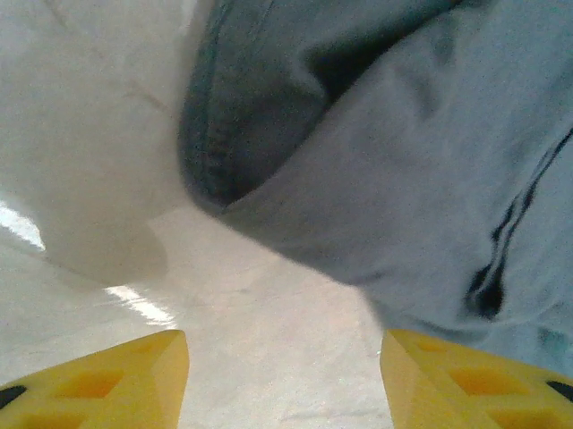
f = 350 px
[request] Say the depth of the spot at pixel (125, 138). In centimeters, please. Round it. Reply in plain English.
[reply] The depth of the spot at pixel (125, 138) is 8 centimeters.
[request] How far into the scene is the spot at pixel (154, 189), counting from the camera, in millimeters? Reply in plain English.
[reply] The spot at pixel (154, 189) lies at roughly 91 millimeters from the camera.
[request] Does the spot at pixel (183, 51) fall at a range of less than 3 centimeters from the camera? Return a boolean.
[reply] False
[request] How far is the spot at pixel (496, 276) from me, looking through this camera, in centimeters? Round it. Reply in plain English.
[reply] The spot at pixel (496, 276) appears at a camera distance of 16 centimeters.
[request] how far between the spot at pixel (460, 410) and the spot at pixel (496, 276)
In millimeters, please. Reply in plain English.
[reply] The distance separating the spot at pixel (460, 410) and the spot at pixel (496, 276) is roughly 130 millimeters.
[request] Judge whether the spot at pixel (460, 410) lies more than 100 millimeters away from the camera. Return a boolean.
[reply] False
